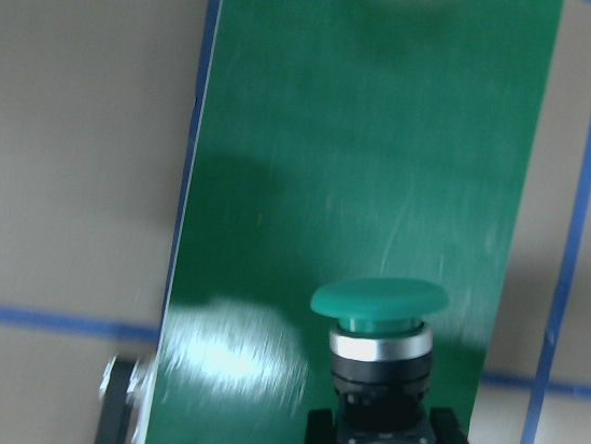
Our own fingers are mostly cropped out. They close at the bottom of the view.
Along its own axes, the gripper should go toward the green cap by 0 cm to the left and 5 cm up.
